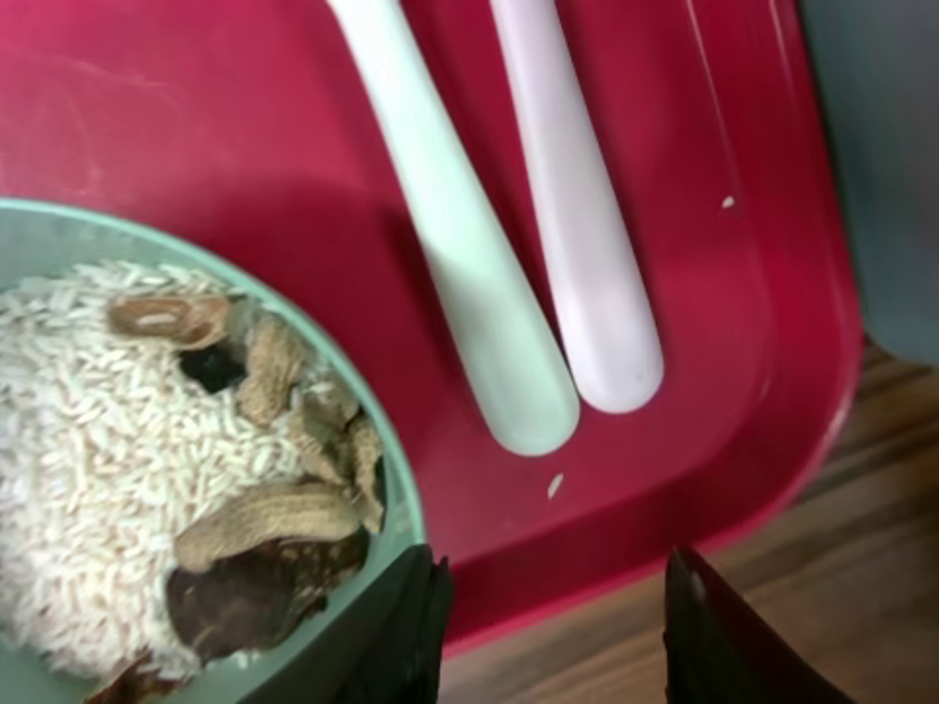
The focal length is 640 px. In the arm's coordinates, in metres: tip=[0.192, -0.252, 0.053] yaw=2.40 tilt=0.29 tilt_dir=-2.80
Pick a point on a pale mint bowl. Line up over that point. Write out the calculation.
Pale mint bowl: pixel (4, 241)
Spot straight below the gripper: (521, 449)
Offset right in the image ≈ -0.092 m
Offset up in the image ≈ 0.049 m
Image right, in the arm's axes = (cos(yaw), sin(yaw)) = (cos(2.40), sin(2.40)) = (-0.737, 0.675)
Image up, in the arm's axes = (-sin(yaw), cos(yaw)) = (-0.675, -0.737)
Move = offset right × image right + offset up × image up = -0.092 × (-0.737, 0.675) + 0.049 × (-0.675, -0.737) = (0.035, -0.098) m
New position = tip + move = (0.192, -0.252) + (0.035, -0.098) = (0.227, -0.350) m
Distance to move = √(0.035² + (-0.098)²) = 0.104 m
Lined up to begin with (within 0.02 m)? 0.104 ≥ 0.02, so no
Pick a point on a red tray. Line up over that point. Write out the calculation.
Red tray: pixel (171, 114)
Spot straight below the gripper: (521, 449)
Offset right in the image ≈ -0.071 m
Offset up in the image ≈ 0.073 m
Image right, in the arm's axes = (cos(yaw), sin(yaw)) = (cos(2.40), sin(2.40)) = (-0.737, 0.675)
Image up, in the arm's axes = (-sin(yaw), cos(yaw)) = (-0.675, -0.737)
Move = offset right × image right + offset up × image up = -0.071 × (-0.737, 0.675) + 0.073 × (-0.675, -0.737) = (0.003, -0.102) m
New position = tip + move = (0.192, -0.252) + (0.003, -0.102) = (0.195, -0.354) m
Distance to move = √(0.003² + (-0.102)²) = 0.102 m
Lined up to begin with (within 0.02 m)? 0.102 ≥ 0.02, so no
